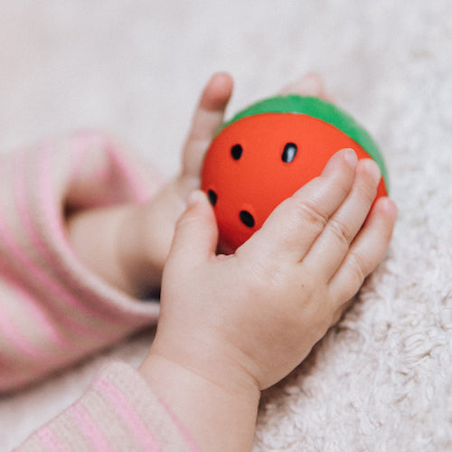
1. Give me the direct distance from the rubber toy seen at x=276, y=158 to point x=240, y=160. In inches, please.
0.5 in.
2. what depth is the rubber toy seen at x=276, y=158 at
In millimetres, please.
247 mm.
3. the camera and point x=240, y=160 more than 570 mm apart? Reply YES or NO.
NO.
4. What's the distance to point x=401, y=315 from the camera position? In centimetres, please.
26.6 cm.
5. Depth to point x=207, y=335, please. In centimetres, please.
25.1 cm.
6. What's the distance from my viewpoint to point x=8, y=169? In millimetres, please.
337 mm.
